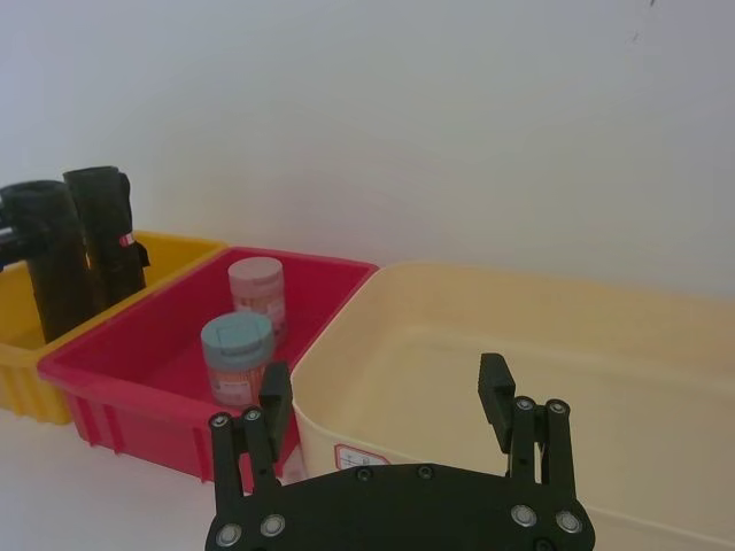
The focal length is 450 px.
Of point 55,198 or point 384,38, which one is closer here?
point 55,198

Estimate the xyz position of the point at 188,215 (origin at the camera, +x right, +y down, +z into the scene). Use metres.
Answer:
(-0.237, -0.080, 0.592)

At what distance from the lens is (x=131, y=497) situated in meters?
0.290

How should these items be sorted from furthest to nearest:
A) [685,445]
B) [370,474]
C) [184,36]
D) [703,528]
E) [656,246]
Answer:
1. [184,36]
2. [656,246]
3. [685,445]
4. [703,528]
5. [370,474]

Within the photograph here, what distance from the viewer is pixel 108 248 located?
437mm

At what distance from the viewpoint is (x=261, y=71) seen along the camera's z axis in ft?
1.593

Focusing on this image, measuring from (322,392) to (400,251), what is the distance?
0.776 feet

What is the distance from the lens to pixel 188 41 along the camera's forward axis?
0.495 meters

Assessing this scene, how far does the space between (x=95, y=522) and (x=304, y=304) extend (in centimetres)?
25.8

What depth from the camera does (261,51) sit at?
1.562 feet

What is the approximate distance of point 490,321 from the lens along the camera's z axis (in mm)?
442

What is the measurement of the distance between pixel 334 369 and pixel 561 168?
28.6cm

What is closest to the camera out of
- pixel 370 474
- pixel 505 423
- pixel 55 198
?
pixel 370 474

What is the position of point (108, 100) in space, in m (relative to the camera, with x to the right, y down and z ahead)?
(-0.326, -0.219, 0.559)

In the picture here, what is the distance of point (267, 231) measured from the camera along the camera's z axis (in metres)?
0.563

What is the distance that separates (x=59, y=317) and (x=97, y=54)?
34.1 cm

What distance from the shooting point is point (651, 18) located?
0.357 metres

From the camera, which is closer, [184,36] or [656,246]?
[656,246]

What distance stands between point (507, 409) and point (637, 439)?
0.832 ft

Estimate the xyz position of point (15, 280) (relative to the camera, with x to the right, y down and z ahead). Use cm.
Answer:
(-34.9, 0.5, 44.0)

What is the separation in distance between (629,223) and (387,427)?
0.300 meters

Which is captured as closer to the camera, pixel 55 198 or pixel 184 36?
pixel 55 198

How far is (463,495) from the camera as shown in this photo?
10.8cm
